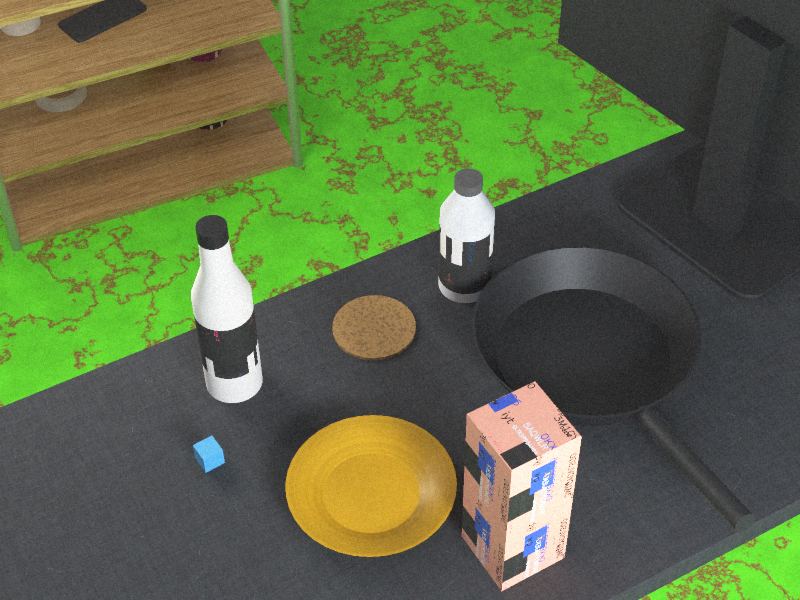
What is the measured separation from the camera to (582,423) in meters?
1.46

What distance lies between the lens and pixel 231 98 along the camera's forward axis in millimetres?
2688

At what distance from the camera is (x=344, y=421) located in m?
1.46

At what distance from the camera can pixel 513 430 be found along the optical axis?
1.23 metres

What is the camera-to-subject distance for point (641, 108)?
2.93m

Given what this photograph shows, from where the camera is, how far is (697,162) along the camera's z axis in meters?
1.73

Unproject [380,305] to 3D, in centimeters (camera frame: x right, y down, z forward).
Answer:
(-2.2, 0.6, 158.4)

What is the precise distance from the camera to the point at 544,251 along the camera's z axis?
1.58 meters

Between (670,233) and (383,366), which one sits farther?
(670,233)

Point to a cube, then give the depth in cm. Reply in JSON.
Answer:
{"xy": [208, 454], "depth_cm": 142.8}

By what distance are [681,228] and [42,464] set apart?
0.76 m

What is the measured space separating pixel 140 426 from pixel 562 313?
0.47 meters

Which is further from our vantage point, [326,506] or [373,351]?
[373,351]

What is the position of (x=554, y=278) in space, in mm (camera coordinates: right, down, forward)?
(172, -24, 1593)

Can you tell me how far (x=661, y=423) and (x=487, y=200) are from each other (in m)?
0.30

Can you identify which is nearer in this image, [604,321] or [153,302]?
[604,321]

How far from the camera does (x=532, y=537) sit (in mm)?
1304

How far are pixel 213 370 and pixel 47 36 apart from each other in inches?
50.99

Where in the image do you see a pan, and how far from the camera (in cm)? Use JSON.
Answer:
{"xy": [599, 346], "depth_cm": 154.2}
